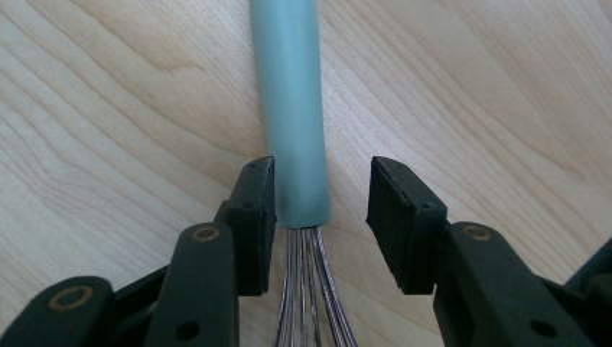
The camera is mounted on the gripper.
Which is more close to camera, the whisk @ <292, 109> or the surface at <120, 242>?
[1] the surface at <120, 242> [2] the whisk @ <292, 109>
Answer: 2
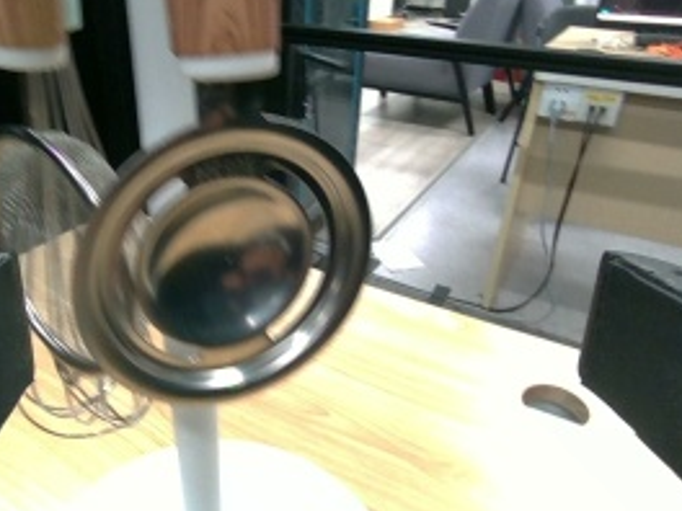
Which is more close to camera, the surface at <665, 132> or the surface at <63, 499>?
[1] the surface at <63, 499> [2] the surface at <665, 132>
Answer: 1
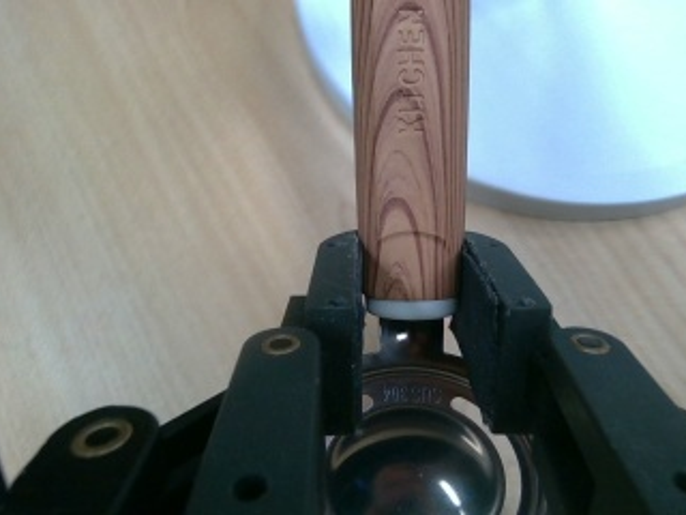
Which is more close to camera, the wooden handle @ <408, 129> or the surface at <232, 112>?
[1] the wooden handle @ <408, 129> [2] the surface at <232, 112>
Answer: 1
